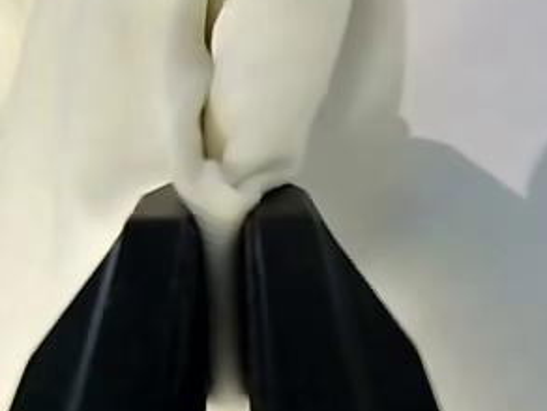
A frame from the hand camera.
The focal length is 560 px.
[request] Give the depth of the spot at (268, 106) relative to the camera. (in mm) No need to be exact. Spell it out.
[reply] One hundred millimetres.
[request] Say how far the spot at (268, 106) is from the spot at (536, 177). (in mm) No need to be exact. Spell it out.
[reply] Forty-five millimetres.
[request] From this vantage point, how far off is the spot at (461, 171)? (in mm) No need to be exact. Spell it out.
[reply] Ninety-one millimetres.
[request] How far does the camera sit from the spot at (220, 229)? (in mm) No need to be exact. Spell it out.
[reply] Eighty millimetres.
